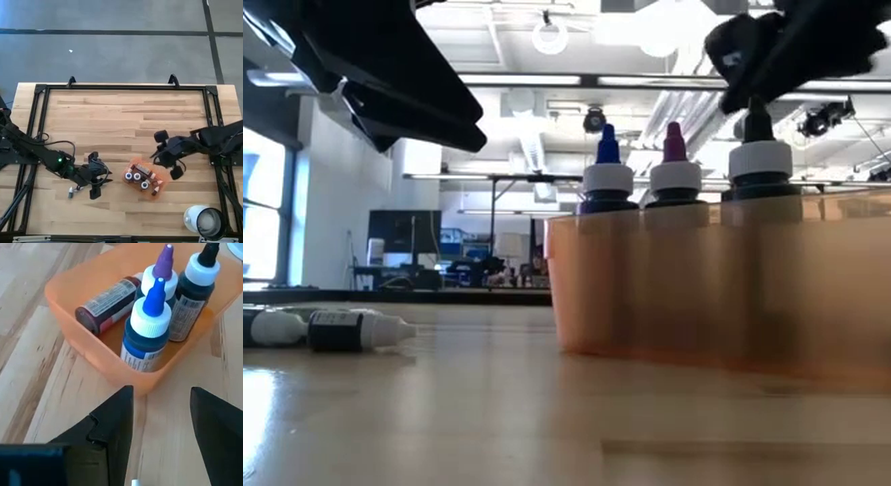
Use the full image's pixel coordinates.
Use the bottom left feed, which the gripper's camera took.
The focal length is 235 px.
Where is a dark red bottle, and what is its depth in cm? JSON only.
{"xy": [105, 301], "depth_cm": 23.1}
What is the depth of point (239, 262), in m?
0.381
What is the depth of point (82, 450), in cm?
4.1
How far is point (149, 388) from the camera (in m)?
0.212
